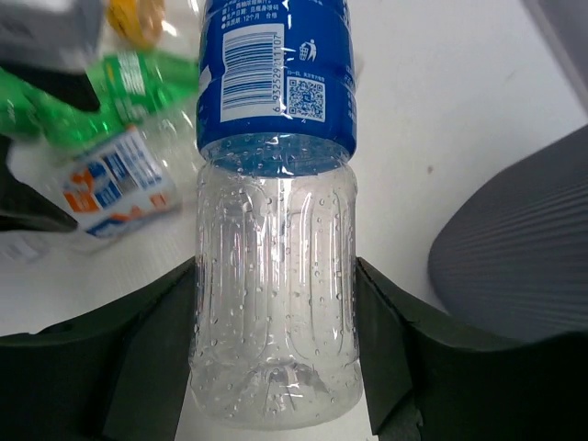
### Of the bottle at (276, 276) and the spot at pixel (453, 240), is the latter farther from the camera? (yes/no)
Yes.

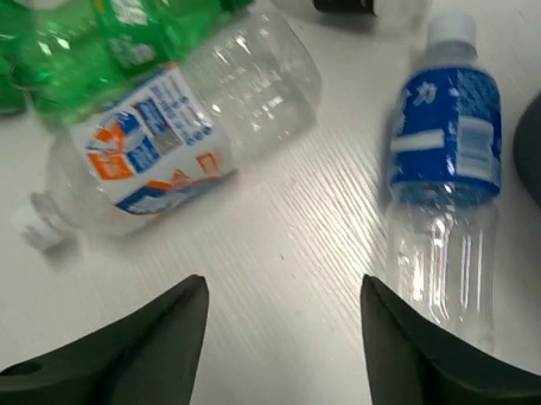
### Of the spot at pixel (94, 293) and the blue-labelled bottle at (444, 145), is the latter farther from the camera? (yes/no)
No.

